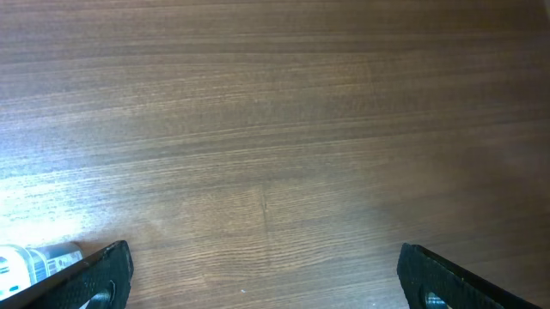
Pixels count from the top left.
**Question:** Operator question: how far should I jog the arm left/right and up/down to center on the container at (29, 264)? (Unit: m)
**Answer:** Left by 0.202 m, down by 0.108 m.

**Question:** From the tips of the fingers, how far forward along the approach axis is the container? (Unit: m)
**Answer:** 0.097 m.

